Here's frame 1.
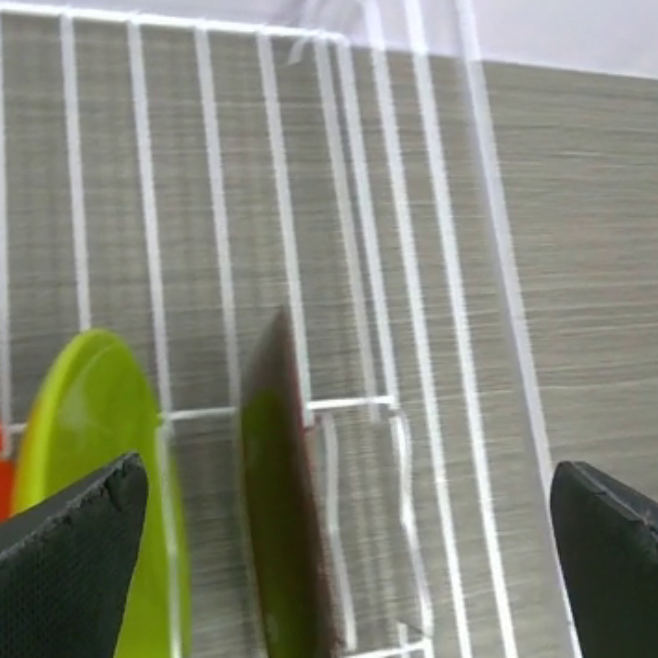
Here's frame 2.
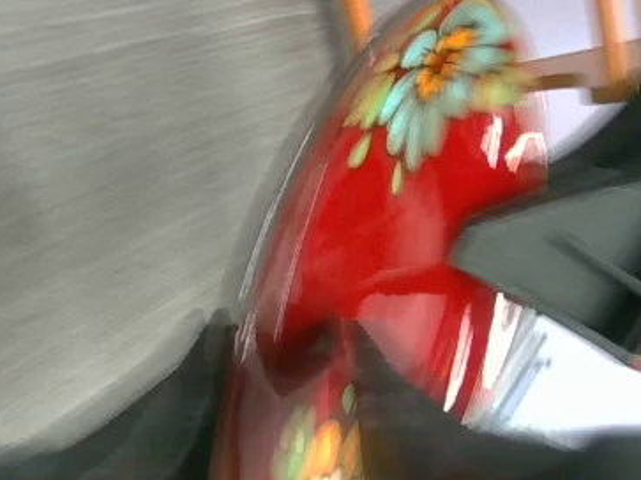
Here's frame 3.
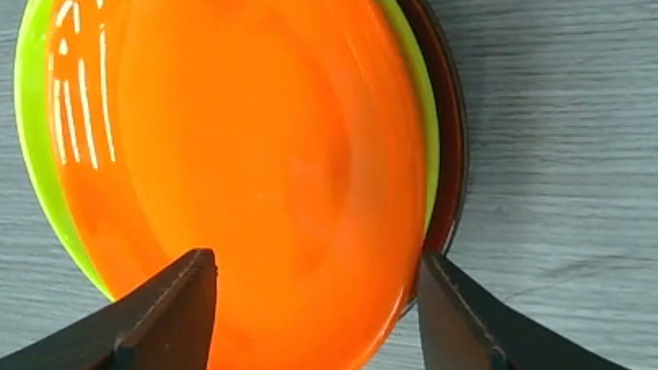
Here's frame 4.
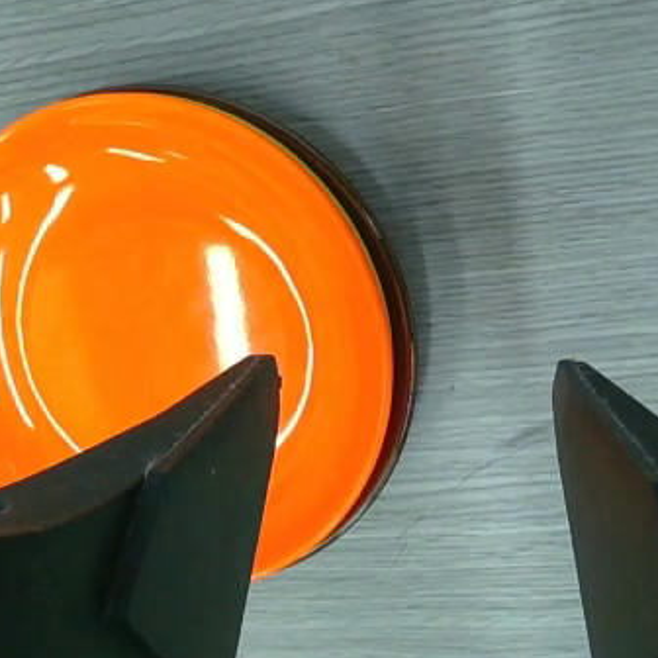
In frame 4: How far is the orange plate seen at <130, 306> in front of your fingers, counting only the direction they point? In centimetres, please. 6.7 centimeters or so.
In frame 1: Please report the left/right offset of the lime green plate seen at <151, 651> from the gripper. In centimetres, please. Approximately 7.0 centimeters to the left.
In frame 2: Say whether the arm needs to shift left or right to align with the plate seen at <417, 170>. I'd say right.
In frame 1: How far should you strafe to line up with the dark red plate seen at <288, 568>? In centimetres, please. I'd say 1.9 centimeters to the left.
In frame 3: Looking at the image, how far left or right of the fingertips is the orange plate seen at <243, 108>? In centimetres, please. I'd say 2.1 centimeters to the left.
